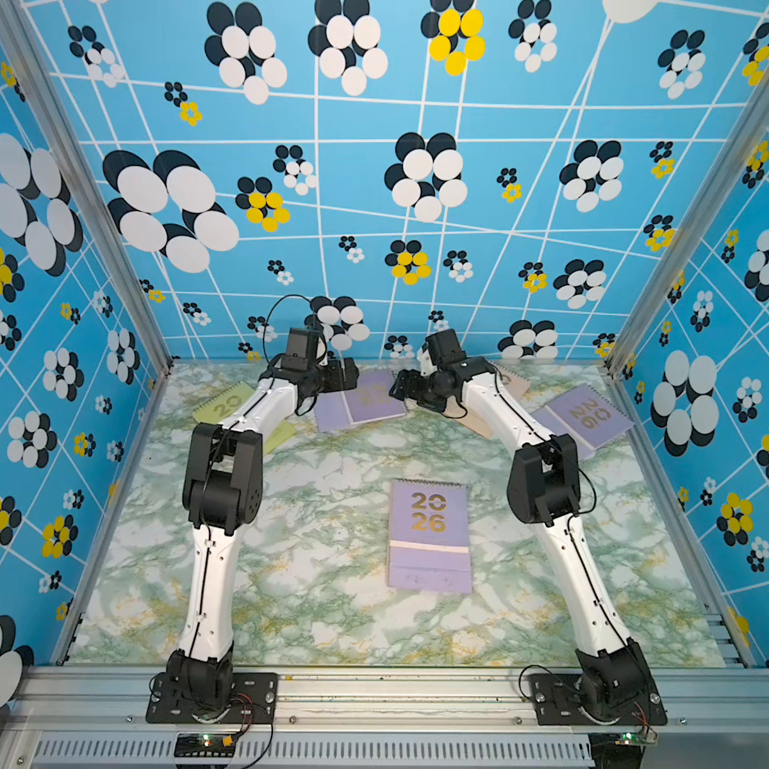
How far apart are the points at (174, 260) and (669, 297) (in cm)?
110.5
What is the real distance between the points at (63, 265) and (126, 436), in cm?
40.8
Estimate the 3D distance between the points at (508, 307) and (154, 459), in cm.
89.4
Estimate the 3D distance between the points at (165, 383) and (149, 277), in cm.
28.4
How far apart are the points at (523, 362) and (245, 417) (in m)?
0.846
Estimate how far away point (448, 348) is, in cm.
90.5
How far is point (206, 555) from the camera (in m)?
0.633
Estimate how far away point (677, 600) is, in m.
0.853
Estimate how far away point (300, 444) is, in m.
1.073
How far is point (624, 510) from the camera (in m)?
0.965
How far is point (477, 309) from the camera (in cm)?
115.3
